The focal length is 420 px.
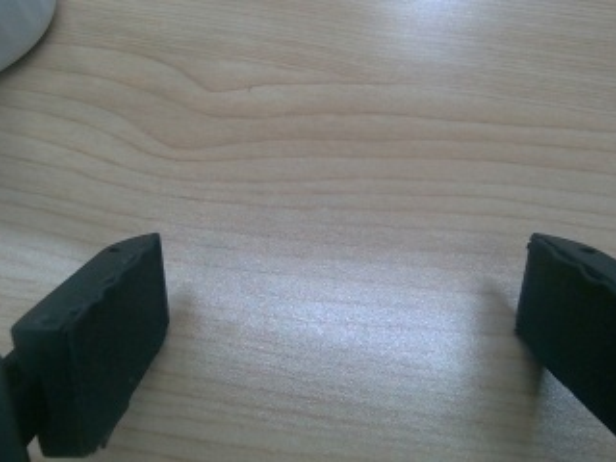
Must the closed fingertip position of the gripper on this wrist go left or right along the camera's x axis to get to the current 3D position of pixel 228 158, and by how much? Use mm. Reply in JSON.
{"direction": "left", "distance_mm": 32}

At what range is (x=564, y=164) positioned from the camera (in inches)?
4.95

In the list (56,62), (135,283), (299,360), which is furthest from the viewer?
(56,62)

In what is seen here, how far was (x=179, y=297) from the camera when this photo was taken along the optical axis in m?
0.106

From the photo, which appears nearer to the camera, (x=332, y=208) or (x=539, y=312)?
(x=539, y=312)

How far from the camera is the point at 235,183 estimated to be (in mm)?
122

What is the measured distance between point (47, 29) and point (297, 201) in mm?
119

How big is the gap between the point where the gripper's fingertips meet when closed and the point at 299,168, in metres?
0.031

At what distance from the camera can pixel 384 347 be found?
0.100 meters

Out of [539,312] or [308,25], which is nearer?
[539,312]

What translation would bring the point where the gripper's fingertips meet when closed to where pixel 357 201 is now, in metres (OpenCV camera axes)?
(0.006, -0.017, 0.007)

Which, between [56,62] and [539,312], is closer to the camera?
[539,312]

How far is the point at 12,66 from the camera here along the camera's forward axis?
143mm

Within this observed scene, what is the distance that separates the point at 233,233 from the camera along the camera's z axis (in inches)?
4.49

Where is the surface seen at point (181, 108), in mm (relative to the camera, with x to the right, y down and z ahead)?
(-41, -40, 135)

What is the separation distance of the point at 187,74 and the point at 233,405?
108mm

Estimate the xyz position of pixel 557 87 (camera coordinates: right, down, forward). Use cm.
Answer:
(8.4, -4.8, 14.1)

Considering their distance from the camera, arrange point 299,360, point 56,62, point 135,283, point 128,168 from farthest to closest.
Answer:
point 56,62
point 128,168
point 299,360
point 135,283

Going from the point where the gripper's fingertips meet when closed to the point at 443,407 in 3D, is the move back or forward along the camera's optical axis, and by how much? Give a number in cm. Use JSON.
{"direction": "back", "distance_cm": 1.8}

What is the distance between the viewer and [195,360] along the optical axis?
9.8 cm

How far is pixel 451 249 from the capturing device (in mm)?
113

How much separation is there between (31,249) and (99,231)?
18 mm

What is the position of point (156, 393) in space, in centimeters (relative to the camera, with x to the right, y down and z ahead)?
(-3.5, 3.7, 9.5)

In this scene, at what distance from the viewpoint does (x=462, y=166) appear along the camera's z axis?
12.5cm

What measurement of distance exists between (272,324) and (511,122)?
0.323 ft

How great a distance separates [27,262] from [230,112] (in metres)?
0.072

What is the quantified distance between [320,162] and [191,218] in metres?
0.041
